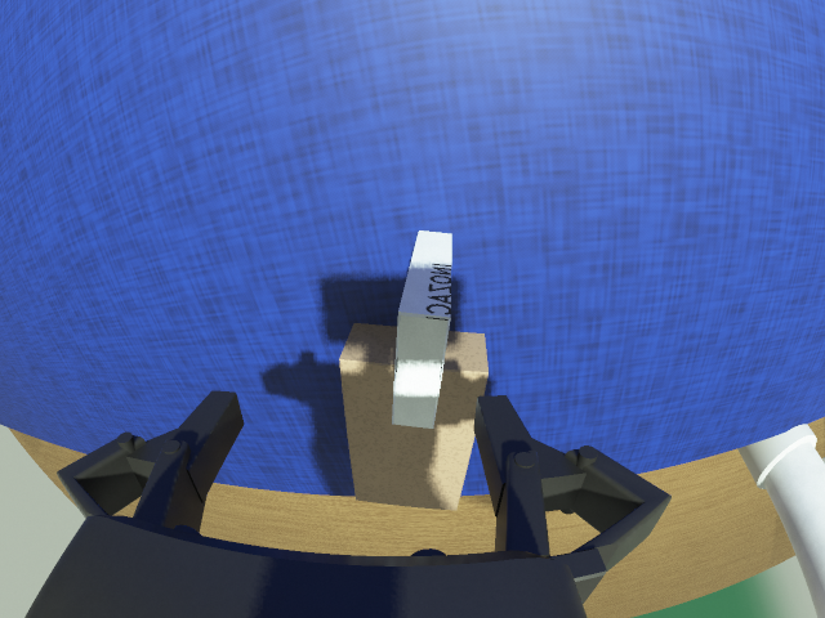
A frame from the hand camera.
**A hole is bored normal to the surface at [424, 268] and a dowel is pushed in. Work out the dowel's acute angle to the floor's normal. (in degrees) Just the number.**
90

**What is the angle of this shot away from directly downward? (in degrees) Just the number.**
31

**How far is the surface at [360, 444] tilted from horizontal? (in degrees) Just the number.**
0

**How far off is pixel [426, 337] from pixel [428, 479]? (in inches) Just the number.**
6

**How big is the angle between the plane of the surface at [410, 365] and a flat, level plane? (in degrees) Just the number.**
0

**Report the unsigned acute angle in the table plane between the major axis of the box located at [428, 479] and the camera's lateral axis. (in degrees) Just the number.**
88

